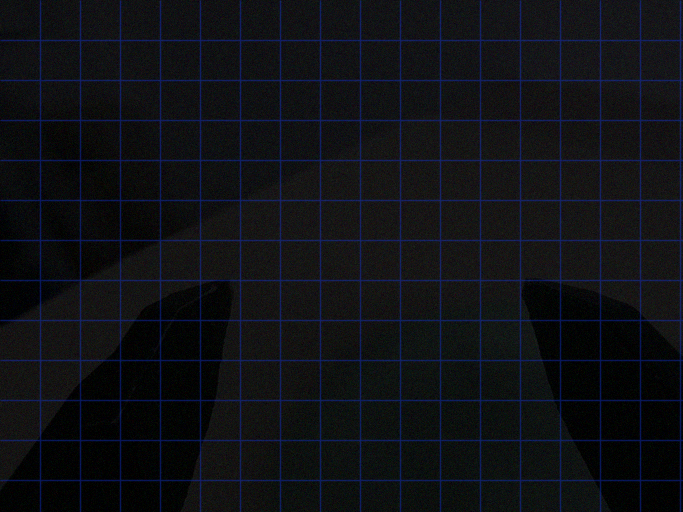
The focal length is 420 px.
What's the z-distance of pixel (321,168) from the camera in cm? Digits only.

37

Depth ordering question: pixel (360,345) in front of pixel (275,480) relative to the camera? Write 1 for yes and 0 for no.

0

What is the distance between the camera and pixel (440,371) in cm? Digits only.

18

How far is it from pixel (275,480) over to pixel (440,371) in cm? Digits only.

8

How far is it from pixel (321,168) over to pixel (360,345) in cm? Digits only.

21

